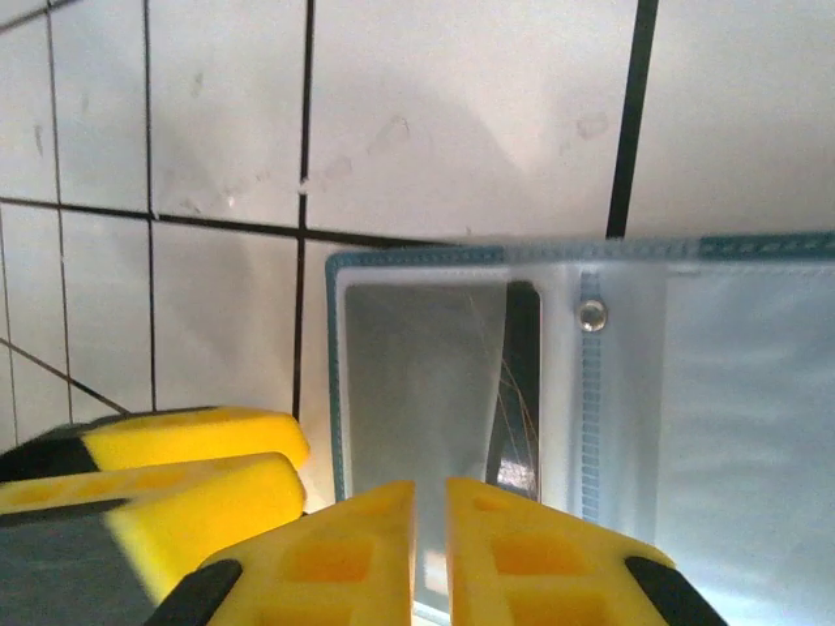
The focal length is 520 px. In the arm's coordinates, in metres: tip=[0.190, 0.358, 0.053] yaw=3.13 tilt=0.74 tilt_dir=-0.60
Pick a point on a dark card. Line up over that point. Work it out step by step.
Dark card: at (522, 380)
Going straight down, the gripper lands at: (525, 449)
Gap right in the image ≈ -0.001 m
Gap up in the image ≈ 0.017 m
Image right, in the arm's axes = (cos(yaw), sin(yaw)) = (cos(3.13), sin(3.13)) = (-1.000, 0.012)
Image up, in the arm's axes = (-sin(yaw), cos(yaw)) = (-0.012, -1.000)
Move = gap right × image right + gap up × image up = -0.001 × (-1.000, 0.012) + 0.017 × (-0.012, -1.000) = (0.001, -0.017) m
New position = tip + move = (0.190, 0.358) + (0.001, -0.017) = (0.191, 0.341) m
Length of the move = √(0.001² + (-0.017)²) = 0.017 m
Lined up to begin with (within 0.02 m)? 0.017 < 0.02, so yes
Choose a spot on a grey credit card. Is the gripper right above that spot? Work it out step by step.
Grey credit card: at (419, 380)
Going straight down, the gripper lands at: (525, 449)
Gap right in the image ≈ -0.032 m
Gap up in the image ≈ 0.014 m
Image right, in the arm's axes = (cos(yaw), sin(yaw)) = (cos(3.13), sin(3.13)) = (-1.000, 0.012)
Image up, in the arm's axes = (-sin(yaw), cos(yaw)) = (-0.012, -1.000)
Move = gap right × image right + gap up × image up = -0.032 × (-1.000, 0.012) + 0.014 × (-0.012, -1.000) = (0.032, -0.014) m
New position = tip + move = (0.190, 0.358) + (0.032, -0.014) = (0.222, 0.344) m
Length of the move = √(0.032² + (-0.014)²) = 0.035 m
Lined up (within 0.02 m)? 0.035 ≥ 0.02, so no
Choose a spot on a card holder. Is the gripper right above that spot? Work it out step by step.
Card holder: at (731, 245)
Going straight down, the gripper lands at: (525, 449)
Gap right in the image ≈ 0.041 m
Gap up in the image ≈ 0.046 m
Image right, in the arm's axes = (cos(yaw), sin(yaw)) = (cos(3.13), sin(3.13)) = (-1.000, 0.012)
Image up, in the arm's axes = (-sin(yaw), cos(yaw)) = (-0.012, -1.000)
Move = gap right × image right + gap up × image up = 0.041 × (-1.000, 0.012) + 0.046 × (-0.012, -1.000) = (-0.042, -0.046) m
New position = tip + move = (0.190, 0.358) + (-0.042, -0.046) = (0.148, 0.312) m
Length of the move = √((-0.042)² + (-0.046)²) = 0.062 m
Lined up (within 0.02 m)? 0.062 ≥ 0.02, so no
